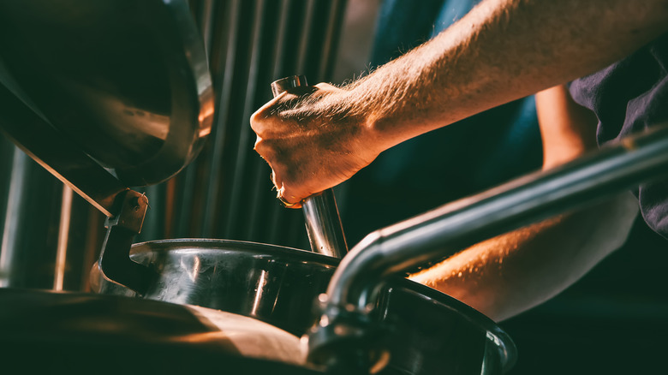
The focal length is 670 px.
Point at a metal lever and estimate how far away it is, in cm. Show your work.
Position in the image: (318, 204)
Endpoints: (285, 77), (333, 255)
Size in the image = sqrt((333 - 285)**2 + (255 - 77)**2) = 184 px
Real size ~ 20.4 cm
Distance from the camera = focal length * real size / size in the image = 670 * 20.4 / 184 = 74.3 cm
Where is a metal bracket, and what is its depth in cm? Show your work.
Position in the image: (123, 243)
Endpoints: (124, 286), (126, 190)
Size in the image = sqrt((126 - 124)**2 + (286 - 190)**2) = 96 px
Real size ~ 9.1 cm
Distance from the camera = focal length * real size / size in the image = 670 * 9.1 / 96 = 63.5 cm
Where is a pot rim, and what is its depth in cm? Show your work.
Position in the image: (394, 282)
Endpoints: (134, 245), (510, 337)
Size in the image = sqrt((510 - 134)**2 + (337 - 245)**2) = 387 px
Real size ~ 34.7 cm
Distance from the camera = focal length * real size / size in the image = 670 * 34.7 / 387 = 60.1 cm
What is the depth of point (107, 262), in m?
0.623
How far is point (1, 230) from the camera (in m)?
1.075
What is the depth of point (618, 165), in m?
0.391
